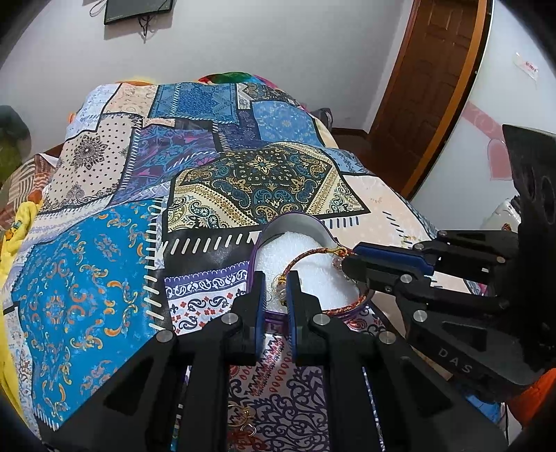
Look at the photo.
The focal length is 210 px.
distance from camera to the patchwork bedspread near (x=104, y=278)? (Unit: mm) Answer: About 139 mm from the camera.
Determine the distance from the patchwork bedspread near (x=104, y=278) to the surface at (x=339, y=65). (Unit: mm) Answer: It's about 1911 mm.
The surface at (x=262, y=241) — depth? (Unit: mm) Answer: I'd estimate 169 mm.
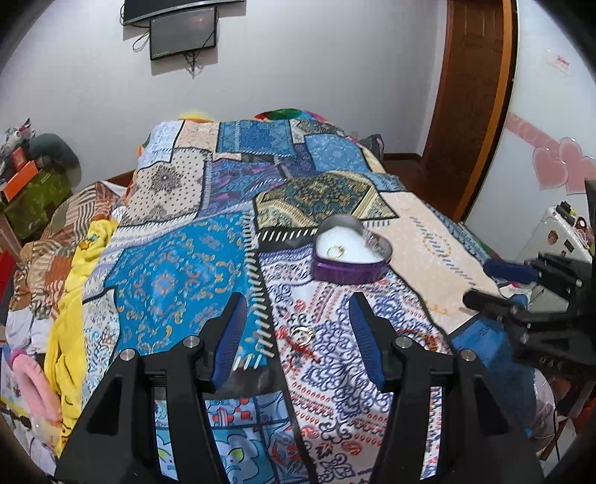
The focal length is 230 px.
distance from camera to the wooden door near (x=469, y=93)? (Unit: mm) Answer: About 1186 mm from the camera.
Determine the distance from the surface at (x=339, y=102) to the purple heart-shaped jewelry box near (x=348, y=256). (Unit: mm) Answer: It's about 1615 mm.
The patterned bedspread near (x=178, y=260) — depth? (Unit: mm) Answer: I'd estimate 277 mm.
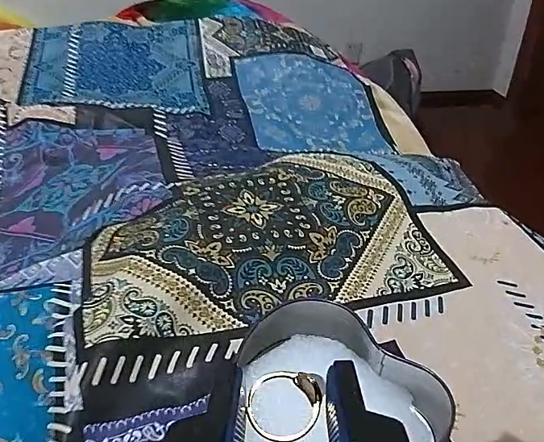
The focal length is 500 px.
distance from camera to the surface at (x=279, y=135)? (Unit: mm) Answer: About 626 mm from the camera.
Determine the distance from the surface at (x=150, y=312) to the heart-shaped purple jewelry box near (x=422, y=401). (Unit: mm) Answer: It's about 141 mm.
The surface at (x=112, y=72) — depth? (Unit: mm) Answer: I'd estimate 650 mm.
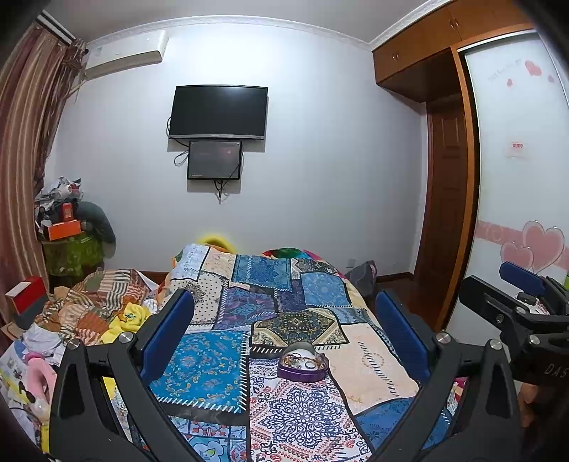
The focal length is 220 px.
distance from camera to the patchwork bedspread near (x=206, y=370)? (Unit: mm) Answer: About 346 mm from the camera.
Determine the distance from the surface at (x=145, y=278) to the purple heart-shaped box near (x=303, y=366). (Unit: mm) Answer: It's about 975 mm.
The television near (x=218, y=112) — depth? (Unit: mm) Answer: I'd estimate 1391 mm.
